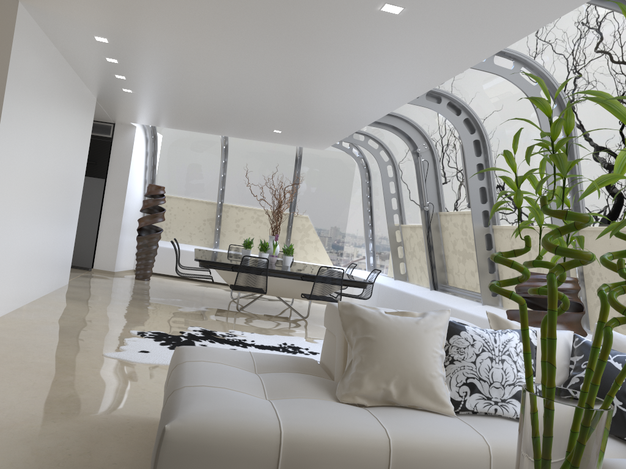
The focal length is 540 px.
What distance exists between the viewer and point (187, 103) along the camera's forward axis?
7778 mm

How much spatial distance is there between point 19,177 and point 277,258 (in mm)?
5747

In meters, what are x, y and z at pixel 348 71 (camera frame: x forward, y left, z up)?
(5.29, -0.35, 1.59)

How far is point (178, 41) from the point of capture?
5.15 m

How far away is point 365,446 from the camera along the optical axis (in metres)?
2.19

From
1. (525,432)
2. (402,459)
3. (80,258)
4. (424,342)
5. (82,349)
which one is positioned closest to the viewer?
(525,432)

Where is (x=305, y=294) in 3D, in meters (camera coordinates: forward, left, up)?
(7.47, 0.11, -0.83)

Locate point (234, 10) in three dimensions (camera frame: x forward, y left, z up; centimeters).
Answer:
(422, 61, 174)

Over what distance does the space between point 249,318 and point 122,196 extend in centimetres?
442

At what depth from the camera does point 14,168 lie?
17.1 feet

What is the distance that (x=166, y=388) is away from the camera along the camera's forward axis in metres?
2.77

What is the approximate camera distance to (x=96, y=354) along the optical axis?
457 centimetres

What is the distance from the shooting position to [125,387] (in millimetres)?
3824

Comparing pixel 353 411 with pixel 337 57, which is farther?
pixel 337 57

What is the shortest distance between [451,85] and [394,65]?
65.4 inches

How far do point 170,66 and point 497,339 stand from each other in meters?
4.76

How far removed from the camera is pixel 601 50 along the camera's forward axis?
4480mm

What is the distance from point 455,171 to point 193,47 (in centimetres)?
411

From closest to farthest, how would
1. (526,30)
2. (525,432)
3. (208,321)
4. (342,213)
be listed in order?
(525,432), (526,30), (208,321), (342,213)

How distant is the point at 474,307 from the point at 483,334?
4.14m

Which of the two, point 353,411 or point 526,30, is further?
point 526,30

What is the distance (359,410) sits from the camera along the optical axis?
2.49m

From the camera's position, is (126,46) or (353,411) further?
(126,46)
